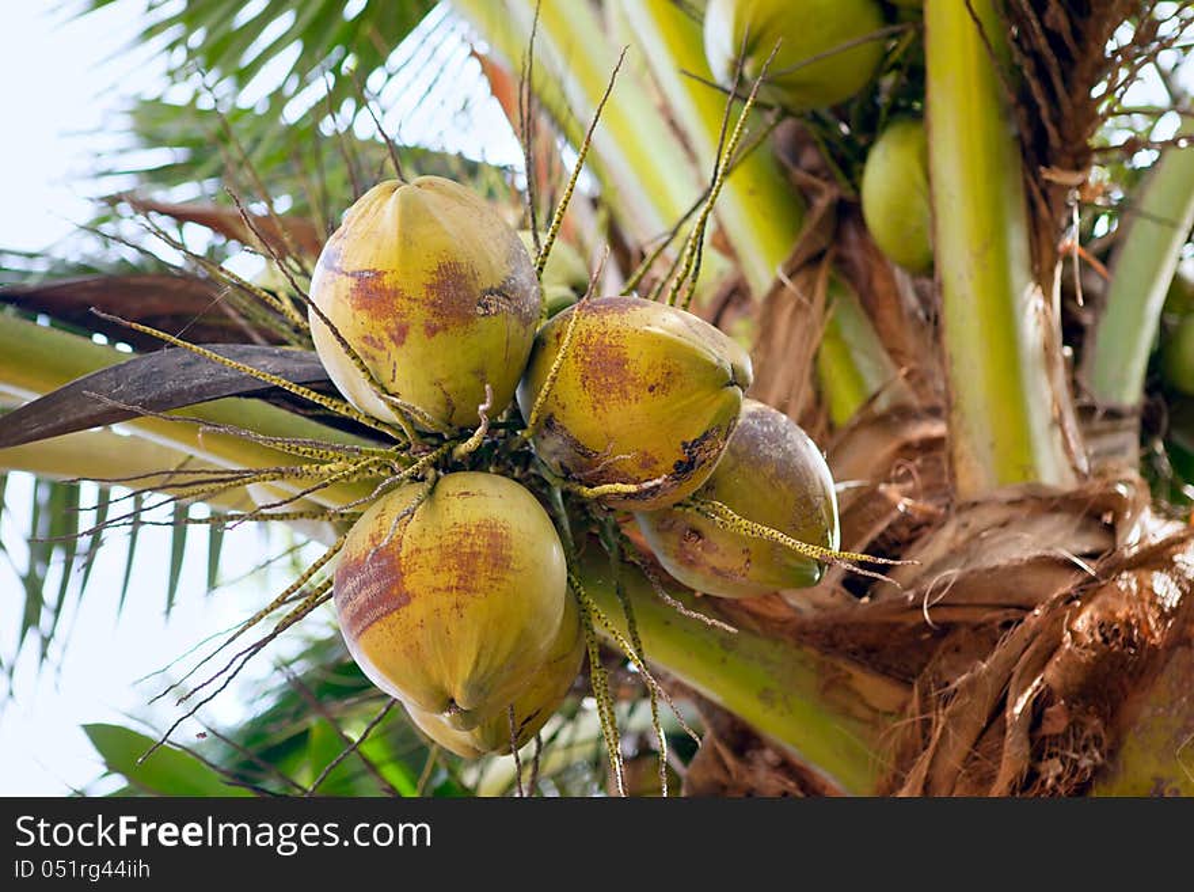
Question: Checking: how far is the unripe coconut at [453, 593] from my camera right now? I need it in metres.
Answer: 1.71 meters.

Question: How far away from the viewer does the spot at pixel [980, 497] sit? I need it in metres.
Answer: 2.32 meters.

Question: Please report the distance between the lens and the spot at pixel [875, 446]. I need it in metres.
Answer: 2.49 meters.

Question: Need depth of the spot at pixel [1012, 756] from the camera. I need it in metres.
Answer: 2.11 meters.

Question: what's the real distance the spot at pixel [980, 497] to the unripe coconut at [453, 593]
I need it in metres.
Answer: 0.84 meters.

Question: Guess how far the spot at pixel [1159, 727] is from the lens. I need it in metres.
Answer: 2.09 meters.

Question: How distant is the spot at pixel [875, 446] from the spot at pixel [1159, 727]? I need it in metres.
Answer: 0.55 meters.

